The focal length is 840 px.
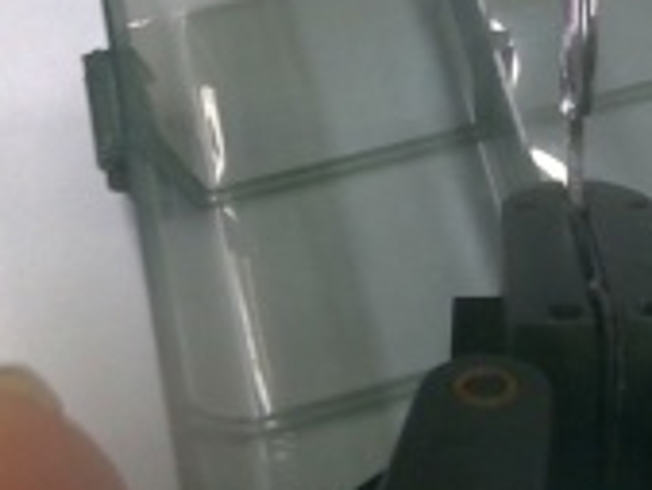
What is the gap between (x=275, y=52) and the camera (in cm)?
19.2

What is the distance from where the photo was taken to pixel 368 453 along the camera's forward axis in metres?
0.167

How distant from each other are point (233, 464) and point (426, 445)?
11.1 centimetres

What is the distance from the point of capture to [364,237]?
17.7cm

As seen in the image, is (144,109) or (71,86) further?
(71,86)

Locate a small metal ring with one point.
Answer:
[576, 9]

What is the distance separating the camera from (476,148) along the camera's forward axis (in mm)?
177

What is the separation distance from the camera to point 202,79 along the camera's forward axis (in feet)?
0.634

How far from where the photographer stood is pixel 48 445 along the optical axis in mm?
173

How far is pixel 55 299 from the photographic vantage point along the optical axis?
186mm

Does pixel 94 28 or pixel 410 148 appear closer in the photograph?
pixel 410 148

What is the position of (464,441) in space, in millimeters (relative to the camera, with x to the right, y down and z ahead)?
(11, 15, 65)

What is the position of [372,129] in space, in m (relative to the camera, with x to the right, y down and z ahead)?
(0.011, -0.025, 0.183)

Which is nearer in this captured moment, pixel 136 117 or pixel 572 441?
pixel 572 441

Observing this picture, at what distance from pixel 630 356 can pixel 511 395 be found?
1.4 centimetres

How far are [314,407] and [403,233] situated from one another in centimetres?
3.9

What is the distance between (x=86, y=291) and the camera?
0.185m

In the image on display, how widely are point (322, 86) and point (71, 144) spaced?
0.180 feet
